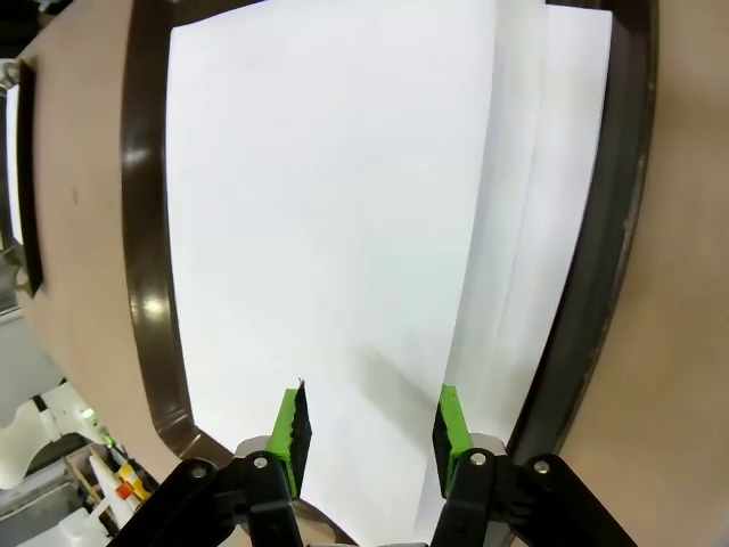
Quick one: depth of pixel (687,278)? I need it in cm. 11.5 cm, roughly.
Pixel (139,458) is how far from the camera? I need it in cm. The camera is 45.5 cm from pixel (139,458).
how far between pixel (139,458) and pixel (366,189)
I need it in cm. Around 49.4 cm, point to point.
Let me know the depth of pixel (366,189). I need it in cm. Roughly 16.9 cm from the viewpoint.
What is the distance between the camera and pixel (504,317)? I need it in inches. Approximately 5.9 in.
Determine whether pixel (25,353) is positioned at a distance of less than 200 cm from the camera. No.
